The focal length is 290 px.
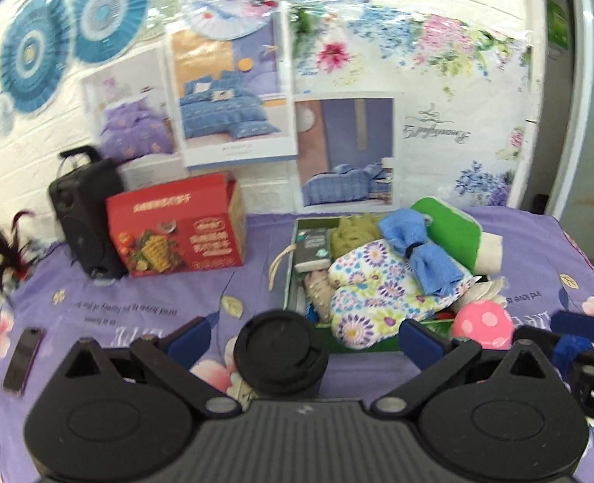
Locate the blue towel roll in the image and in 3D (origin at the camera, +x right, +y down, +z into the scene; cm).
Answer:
(422, 248), at (15.2, 0.7, 32.8)

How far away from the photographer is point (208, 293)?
45.2 cm

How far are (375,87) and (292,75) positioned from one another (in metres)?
0.138

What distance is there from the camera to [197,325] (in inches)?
4.73

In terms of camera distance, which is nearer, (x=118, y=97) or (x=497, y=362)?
(x=497, y=362)

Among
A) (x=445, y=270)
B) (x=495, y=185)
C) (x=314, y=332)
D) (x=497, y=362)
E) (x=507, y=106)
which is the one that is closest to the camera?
(x=497, y=362)

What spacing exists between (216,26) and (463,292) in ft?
1.748

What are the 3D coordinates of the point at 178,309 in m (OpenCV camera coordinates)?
(-0.189, 0.107, 0.424)

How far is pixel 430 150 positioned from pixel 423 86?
0.124 m

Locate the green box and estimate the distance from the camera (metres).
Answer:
[294, 259], 0.415 metres

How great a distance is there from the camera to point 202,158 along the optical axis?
1.598 ft

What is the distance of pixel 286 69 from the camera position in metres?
0.406

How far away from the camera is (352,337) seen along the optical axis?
0.270m

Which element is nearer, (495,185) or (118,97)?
(118,97)

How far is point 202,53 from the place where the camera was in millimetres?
388

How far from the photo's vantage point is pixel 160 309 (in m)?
0.424

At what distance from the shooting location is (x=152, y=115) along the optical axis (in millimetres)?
447

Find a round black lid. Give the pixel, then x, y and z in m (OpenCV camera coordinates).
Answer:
(279, 353), at (-0.015, 0.093, 0.229)

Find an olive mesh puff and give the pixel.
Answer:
(353, 232)

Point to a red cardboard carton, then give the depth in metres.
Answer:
(174,228), 0.443 metres

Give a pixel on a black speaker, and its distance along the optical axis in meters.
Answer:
[85, 217], 0.410 meters

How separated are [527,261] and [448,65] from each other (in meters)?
0.387

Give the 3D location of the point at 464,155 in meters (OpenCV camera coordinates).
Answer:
(0.321, -0.170, 0.475)
